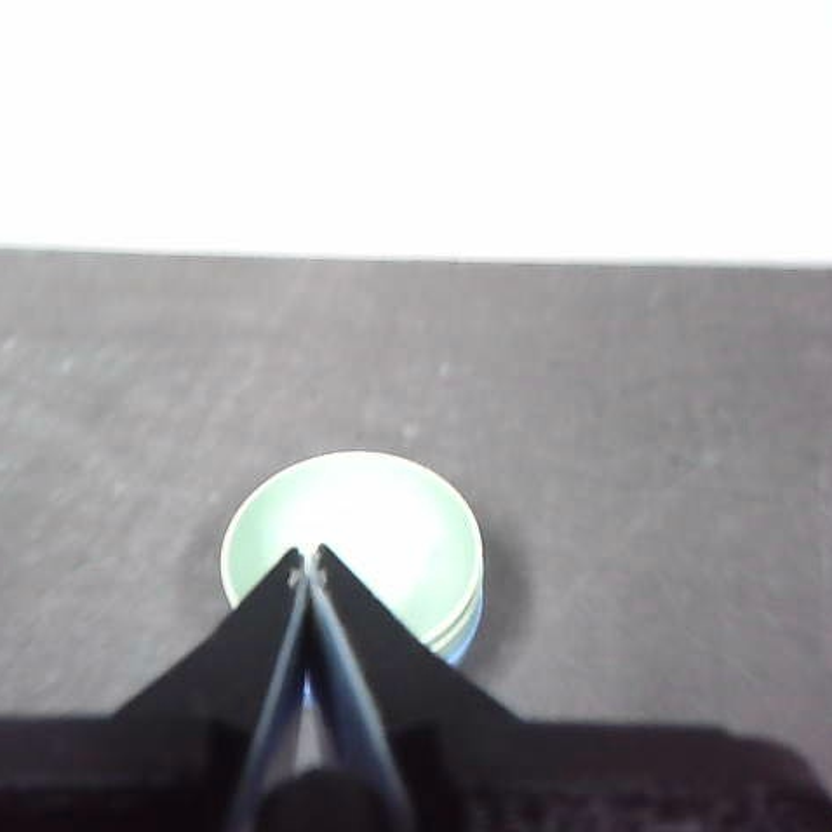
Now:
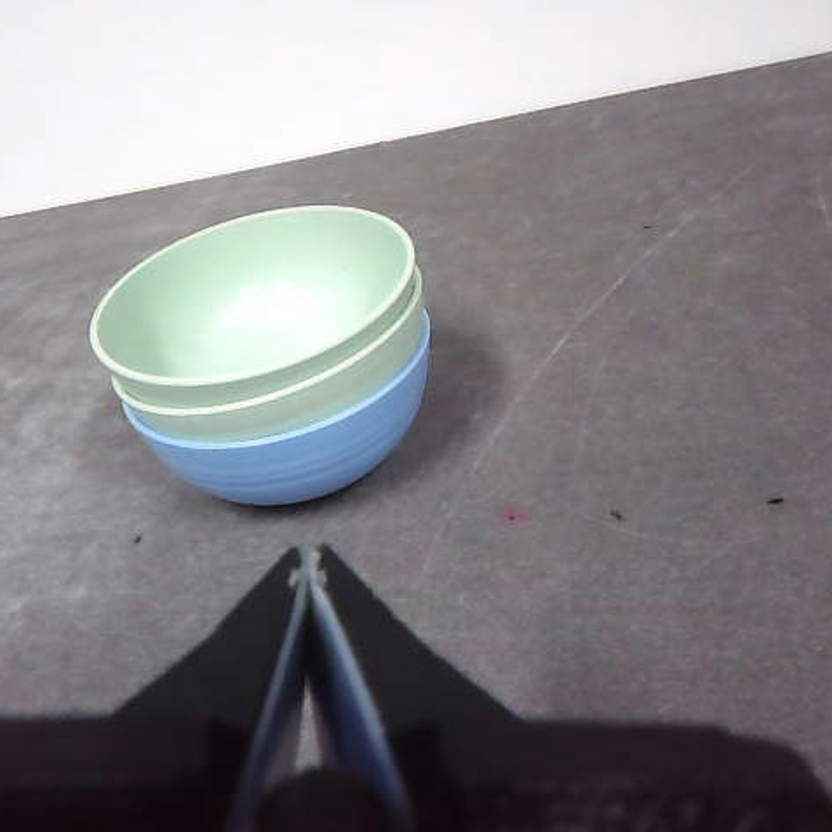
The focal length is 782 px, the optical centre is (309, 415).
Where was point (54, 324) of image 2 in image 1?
[154, 420]
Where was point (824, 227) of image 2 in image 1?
[817, 509]
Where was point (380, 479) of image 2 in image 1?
hidden
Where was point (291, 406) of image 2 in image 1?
hidden
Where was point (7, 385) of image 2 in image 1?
[115, 489]
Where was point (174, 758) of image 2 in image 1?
on the gripper
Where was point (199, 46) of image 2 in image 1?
[309, 150]
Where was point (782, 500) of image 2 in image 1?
hidden
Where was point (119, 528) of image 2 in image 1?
hidden
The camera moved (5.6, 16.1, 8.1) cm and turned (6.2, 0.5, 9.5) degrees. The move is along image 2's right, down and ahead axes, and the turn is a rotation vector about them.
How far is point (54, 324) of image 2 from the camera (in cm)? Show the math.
In image 1: (154, 420)
Lens distortion: small
Without the rotation = (154, 420) rotated by (-6.2, -0.5, -9.5) degrees = (156, 531)
Parallax in y = 531 − 324 = 207 px
Pixels from centre = 531 − 415 = 116 px
Depth = (focal length × move down − pixels from centre × move ahead) / parallax = (782 × 16.1 − 116 × 8.1) / 207 = (12590.2 − 939.6) / 207 = 11650.6 / 207 = 56.3 cm
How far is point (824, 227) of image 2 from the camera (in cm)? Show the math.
In image 1: (817, 509)
Lens distortion: small
Without the rotation = (817, 509) rotated by (-6.2, -0.5, -9.5) degrees = (830, 509)
Parallax in y = 509 − 227 = 282 px
Pixels from centre = 509 − 415 = 94 px
Depth = (focal length × move down − pixels from centre × move ahead) / parallax = (782 × 16.1 − 94 × 8.1) / 282 = (12590.2 − 761.4) / 282 = 11828.8 / 282 = 41.9 cm
